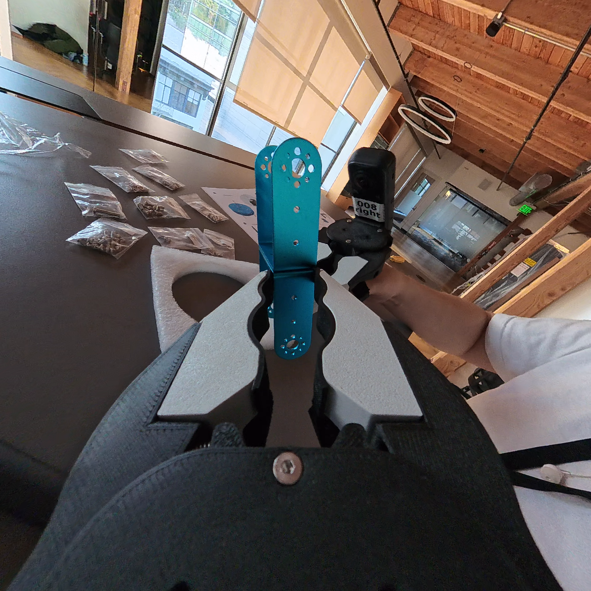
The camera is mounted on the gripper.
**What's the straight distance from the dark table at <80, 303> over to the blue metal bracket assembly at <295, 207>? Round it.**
16 cm

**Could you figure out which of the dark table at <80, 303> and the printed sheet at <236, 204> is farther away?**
The printed sheet

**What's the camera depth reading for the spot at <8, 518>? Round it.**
10 cm

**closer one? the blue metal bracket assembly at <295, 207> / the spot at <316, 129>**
The blue metal bracket assembly at <295, 207>

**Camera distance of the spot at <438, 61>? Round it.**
465 cm

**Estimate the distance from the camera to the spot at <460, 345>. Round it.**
40 cm

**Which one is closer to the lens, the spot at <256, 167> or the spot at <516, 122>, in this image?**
The spot at <256, 167>

